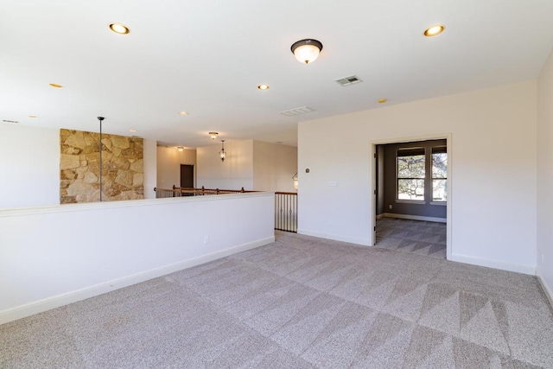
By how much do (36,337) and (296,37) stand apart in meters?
3.58

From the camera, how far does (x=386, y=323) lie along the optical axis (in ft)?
7.56

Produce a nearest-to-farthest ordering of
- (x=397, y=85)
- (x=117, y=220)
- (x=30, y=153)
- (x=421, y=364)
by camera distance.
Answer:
(x=421, y=364) < (x=117, y=220) < (x=397, y=85) < (x=30, y=153)

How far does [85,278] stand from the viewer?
280 centimetres

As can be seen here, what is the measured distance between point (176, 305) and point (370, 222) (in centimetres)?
379

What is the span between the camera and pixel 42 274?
2.52m

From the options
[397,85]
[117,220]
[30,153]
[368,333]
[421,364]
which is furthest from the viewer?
[30,153]

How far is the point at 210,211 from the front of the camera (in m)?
4.05

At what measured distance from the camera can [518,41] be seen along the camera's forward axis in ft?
8.10

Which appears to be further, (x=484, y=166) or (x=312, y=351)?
(x=484, y=166)

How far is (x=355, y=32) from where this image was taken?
2.30 meters

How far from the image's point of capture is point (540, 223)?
3191 millimetres

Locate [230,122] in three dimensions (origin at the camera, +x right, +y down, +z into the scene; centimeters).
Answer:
(-113, -152, 594)

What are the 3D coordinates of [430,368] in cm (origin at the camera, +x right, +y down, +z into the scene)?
(111, 132, 175)

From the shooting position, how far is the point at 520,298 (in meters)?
2.77

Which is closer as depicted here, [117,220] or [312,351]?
[312,351]

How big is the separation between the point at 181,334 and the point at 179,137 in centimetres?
703

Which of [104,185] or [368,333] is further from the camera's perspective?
[104,185]

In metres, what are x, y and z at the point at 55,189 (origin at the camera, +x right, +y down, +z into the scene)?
(-5.99, 0.14, 6.62)

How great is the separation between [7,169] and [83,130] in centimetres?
186

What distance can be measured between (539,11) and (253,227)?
446cm

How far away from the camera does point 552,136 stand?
2.62 metres

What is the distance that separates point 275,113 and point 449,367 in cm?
458
